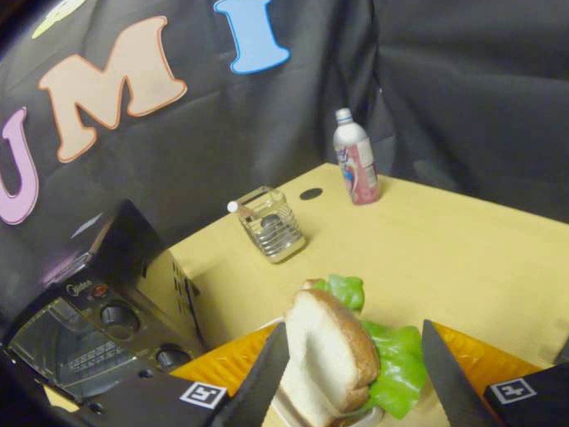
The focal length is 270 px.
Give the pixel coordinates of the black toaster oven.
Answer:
(101, 321)

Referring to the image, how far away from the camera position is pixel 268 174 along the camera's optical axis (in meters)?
0.746

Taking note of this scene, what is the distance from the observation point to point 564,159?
395 millimetres

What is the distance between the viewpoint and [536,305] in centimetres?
17.7

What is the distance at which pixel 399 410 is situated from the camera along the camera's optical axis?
9.4 centimetres

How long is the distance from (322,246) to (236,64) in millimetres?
561

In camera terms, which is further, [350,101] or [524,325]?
[350,101]

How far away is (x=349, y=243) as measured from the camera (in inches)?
15.47

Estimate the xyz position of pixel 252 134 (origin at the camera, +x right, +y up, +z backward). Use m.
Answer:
(-0.093, 0.236, -0.689)

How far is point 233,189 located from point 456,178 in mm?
711

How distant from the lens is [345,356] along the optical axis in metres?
0.111

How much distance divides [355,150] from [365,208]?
0.401ft

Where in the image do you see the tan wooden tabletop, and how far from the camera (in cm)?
(484, 259), 26.7 cm

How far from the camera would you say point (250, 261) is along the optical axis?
1.464 ft

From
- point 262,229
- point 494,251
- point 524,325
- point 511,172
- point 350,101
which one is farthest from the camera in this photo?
point 350,101

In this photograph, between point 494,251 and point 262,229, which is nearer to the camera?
point 494,251

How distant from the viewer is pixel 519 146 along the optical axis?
19.84 inches

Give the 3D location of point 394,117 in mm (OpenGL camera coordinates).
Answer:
(369, 398, -852)

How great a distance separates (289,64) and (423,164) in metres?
0.604
